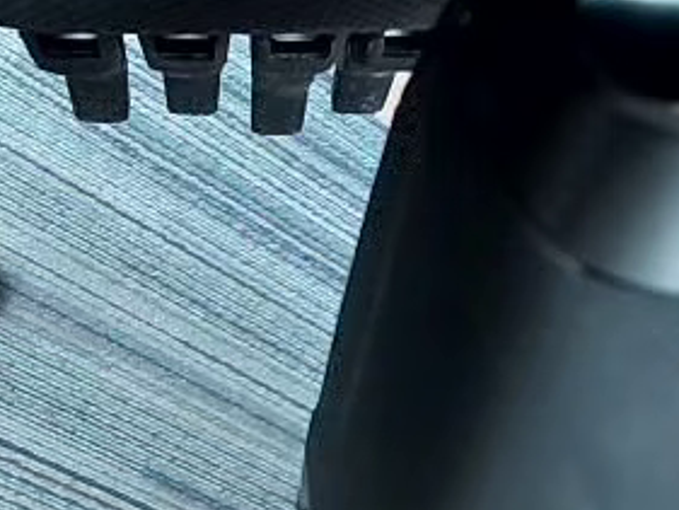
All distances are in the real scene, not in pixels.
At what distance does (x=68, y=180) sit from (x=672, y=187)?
20.08 inches

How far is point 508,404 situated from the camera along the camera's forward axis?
5.9 cm

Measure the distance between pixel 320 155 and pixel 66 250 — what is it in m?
0.230

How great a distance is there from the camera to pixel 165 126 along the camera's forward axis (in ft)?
1.808

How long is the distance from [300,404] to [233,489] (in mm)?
86

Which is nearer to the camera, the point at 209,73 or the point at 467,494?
the point at 467,494

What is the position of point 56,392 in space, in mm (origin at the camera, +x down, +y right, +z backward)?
(98, -201, -494)

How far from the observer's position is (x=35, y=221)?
0.494 meters

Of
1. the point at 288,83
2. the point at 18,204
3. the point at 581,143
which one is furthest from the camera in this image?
the point at 18,204

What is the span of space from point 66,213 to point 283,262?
18.0 centimetres

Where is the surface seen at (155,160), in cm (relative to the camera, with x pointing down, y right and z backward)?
(-7.3, -14.1, -54.5)

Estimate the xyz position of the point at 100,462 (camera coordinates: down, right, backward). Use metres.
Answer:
(0.151, -0.172, -0.506)

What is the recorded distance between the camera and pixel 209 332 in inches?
21.91

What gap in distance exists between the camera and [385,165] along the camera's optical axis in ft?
0.233

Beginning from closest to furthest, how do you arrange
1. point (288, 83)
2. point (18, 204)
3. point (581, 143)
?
point (581, 143), point (288, 83), point (18, 204)

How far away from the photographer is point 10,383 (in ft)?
1.569

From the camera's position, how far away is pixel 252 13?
0.081m

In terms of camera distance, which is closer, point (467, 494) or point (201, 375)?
point (467, 494)

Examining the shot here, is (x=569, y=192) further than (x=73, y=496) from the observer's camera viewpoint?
No

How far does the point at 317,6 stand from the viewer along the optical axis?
80 mm

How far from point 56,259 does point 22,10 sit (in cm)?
45.1

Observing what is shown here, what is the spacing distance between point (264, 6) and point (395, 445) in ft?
0.159

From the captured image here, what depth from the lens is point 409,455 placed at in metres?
0.065
